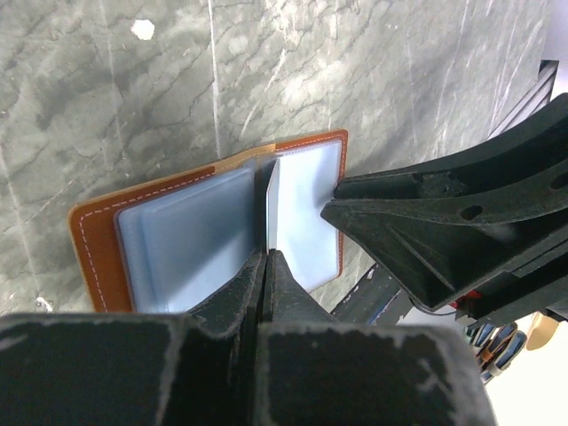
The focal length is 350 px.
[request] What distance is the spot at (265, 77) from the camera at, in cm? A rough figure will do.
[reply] 16 cm
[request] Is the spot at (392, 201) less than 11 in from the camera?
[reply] yes
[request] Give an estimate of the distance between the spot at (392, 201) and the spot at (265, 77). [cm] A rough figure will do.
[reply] 9 cm
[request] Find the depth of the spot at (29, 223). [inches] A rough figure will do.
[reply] 4 in
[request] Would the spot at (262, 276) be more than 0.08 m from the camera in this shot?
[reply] yes
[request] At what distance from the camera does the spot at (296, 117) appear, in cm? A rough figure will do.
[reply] 18 cm
